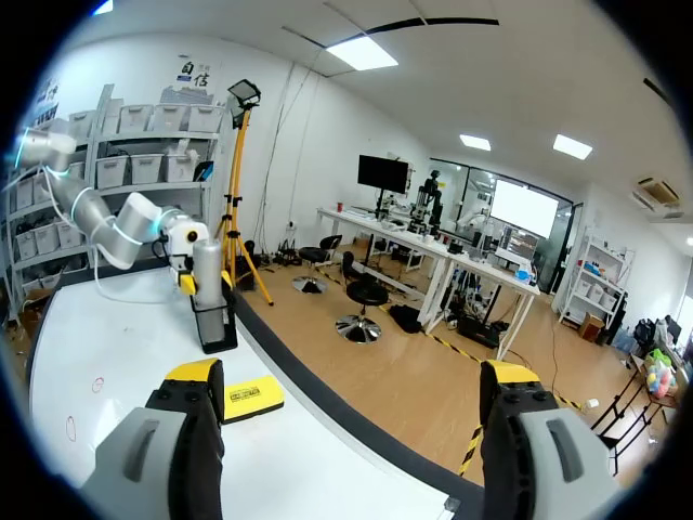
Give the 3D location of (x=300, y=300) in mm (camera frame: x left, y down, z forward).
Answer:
(476, 328, 2066)

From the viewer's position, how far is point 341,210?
8.400 ft

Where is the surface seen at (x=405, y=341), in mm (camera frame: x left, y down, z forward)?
(-438, 625, 1757)

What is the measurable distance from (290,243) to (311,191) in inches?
30.97

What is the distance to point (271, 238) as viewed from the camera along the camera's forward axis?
2.85 metres

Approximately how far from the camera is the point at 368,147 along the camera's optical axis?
3566 millimetres

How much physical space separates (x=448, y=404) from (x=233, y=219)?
2.08m

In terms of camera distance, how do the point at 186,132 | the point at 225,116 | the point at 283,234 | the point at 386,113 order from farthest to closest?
the point at 386,113
the point at 283,234
the point at 225,116
the point at 186,132

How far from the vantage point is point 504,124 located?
7.786ft

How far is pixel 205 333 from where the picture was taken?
32.0cm

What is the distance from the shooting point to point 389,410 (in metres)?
1.10

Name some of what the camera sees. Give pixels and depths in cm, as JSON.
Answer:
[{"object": "eraser", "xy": [251, 399], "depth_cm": 25.5}, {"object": "probe", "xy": [206, 260], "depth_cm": 29.2}]

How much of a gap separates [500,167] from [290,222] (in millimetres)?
4867

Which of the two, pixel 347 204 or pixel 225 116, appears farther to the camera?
pixel 347 204

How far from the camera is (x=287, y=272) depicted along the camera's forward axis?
2579 millimetres

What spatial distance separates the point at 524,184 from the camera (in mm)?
3902

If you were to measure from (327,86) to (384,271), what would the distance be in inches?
111.30

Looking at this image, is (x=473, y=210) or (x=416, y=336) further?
(x=473, y=210)
